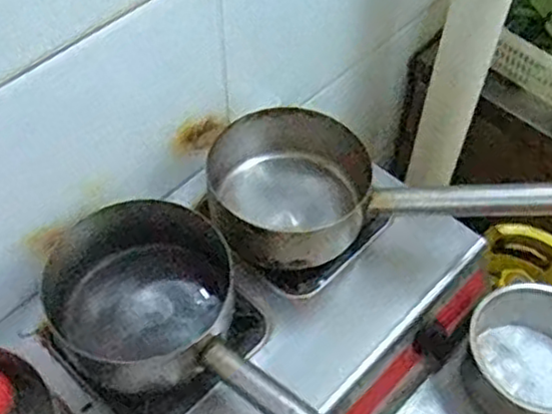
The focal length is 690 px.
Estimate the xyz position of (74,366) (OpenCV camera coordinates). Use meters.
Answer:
(-0.201, 0.159, 0.693)

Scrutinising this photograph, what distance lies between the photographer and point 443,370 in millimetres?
820

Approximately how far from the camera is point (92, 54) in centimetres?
70.2

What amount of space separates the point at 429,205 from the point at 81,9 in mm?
393

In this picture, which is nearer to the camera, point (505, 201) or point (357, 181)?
point (505, 201)

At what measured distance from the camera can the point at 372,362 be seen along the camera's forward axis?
2.516 ft

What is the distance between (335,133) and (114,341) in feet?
1.082

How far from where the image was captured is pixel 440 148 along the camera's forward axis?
1090 mm

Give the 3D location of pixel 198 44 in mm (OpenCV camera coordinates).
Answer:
(-86, -182, 777)

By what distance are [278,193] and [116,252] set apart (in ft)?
0.630

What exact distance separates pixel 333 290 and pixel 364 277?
0.040 metres

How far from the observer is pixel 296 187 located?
81.1 centimetres

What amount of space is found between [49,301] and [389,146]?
69.9 cm

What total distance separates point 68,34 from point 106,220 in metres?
0.194

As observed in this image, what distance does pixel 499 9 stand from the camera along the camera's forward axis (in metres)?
0.869

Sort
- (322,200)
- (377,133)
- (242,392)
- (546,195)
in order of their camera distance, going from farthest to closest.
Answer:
(377,133)
(322,200)
(546,195)
(242,392)

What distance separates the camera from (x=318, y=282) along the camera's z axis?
76.9cm

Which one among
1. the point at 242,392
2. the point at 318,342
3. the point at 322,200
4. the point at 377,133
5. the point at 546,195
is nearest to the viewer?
the point at 242,392

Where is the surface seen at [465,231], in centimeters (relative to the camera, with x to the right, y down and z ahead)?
(22.1, 2.8, 80.6)

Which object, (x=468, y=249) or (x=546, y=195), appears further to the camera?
(x=468, y=249)

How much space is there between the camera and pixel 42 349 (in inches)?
28.46

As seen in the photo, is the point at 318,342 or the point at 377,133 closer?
the point at 318,342

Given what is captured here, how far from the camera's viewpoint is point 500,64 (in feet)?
3.596
